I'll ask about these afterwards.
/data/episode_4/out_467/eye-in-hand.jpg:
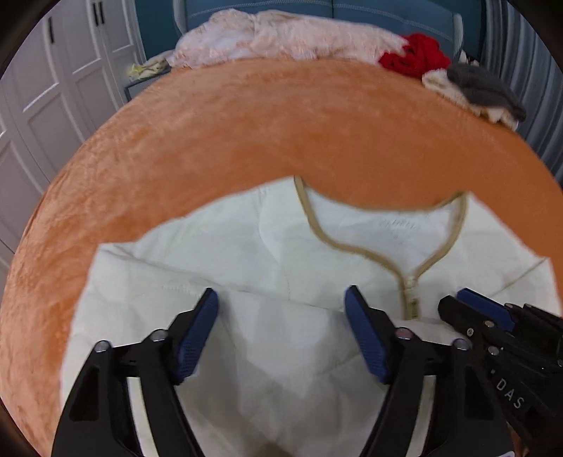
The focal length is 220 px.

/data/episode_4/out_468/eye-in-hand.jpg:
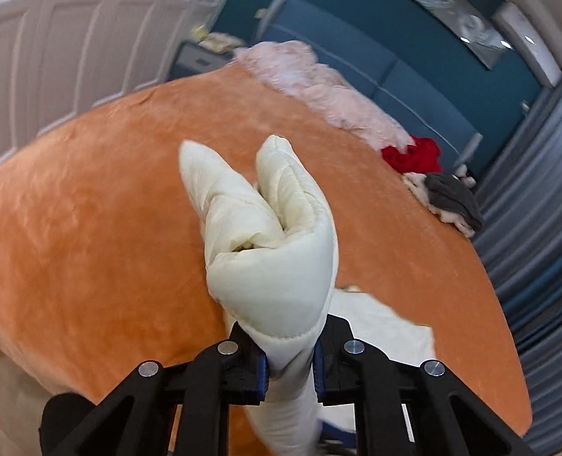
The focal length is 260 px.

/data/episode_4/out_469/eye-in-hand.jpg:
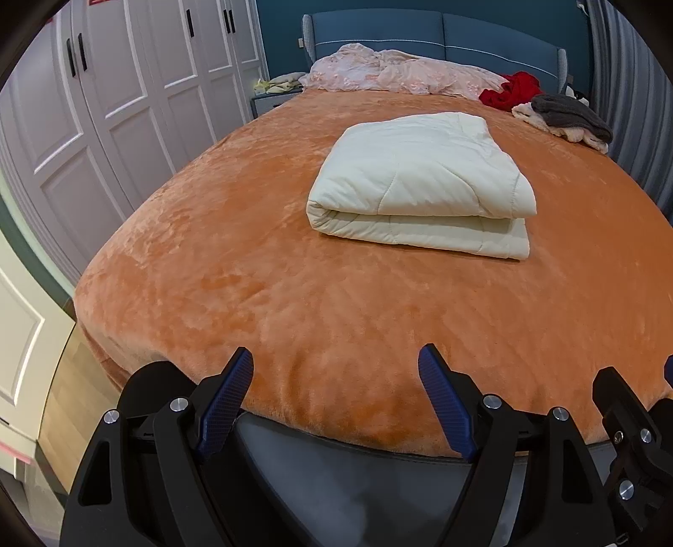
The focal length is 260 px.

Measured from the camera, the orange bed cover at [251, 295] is 0.263 m away.
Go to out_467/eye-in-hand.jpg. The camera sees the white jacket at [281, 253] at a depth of 0.148 m.
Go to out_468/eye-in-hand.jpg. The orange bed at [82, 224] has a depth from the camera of 0.294 m.
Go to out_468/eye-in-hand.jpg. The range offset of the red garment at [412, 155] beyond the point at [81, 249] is 1.144 m.
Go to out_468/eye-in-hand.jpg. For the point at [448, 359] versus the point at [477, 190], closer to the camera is the point at [448, 359].
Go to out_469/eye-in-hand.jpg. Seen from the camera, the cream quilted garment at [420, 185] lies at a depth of 0.239 m.
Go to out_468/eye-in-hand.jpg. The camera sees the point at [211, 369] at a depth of 0.068 m.
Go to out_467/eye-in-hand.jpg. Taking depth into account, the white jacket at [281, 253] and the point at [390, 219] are 0.102 m apart.
